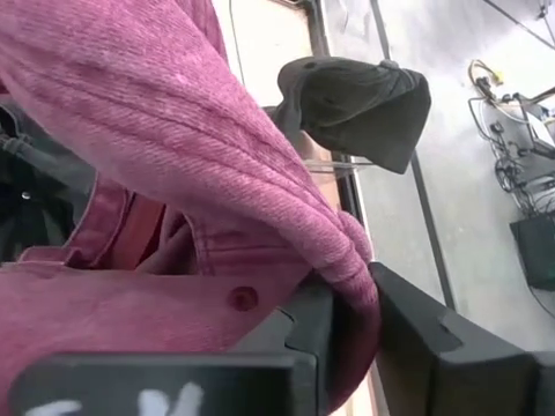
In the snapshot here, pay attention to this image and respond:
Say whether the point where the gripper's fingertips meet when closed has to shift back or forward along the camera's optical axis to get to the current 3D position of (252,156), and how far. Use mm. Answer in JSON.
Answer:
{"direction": "back", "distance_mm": 21}

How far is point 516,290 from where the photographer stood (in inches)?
91.07

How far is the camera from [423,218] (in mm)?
2041

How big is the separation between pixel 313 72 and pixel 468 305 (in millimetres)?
2113

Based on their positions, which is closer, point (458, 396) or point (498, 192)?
point (458, 396)

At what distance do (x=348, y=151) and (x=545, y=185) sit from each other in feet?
9.881

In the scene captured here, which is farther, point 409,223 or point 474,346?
point 409,223

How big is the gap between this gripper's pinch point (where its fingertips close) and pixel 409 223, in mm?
1982

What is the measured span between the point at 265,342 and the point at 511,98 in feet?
12.129

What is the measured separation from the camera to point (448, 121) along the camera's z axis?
8.102 ft

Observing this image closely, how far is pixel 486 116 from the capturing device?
2.770 metres

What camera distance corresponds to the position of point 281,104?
33.6 centimetres

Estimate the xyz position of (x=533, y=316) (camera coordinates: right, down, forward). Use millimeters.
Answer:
(1701, 720, 2329)

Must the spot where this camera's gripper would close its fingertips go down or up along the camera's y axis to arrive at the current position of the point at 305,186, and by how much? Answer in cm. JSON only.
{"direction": "up", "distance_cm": 2.4}

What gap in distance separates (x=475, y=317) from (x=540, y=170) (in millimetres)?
1387

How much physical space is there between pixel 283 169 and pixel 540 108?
12.802 feet

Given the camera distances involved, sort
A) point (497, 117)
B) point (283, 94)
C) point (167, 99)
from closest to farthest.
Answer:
point (167, 99)
point (283, 94)
point (497, 117)

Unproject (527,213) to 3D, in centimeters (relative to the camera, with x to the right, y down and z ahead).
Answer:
(187.2, 3.9, 263.4)

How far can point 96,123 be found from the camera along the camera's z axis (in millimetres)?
84

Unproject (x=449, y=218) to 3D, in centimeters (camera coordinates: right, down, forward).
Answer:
(103.0, 6.6, 216.4)

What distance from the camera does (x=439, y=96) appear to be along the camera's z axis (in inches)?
98.81

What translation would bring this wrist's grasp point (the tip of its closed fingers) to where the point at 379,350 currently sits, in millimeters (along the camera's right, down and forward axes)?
(3, 15, -20)

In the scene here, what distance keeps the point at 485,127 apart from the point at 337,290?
3.115m

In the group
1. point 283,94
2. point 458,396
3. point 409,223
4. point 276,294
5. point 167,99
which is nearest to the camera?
point 458,396

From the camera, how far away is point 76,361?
38mm

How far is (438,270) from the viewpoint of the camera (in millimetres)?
1972
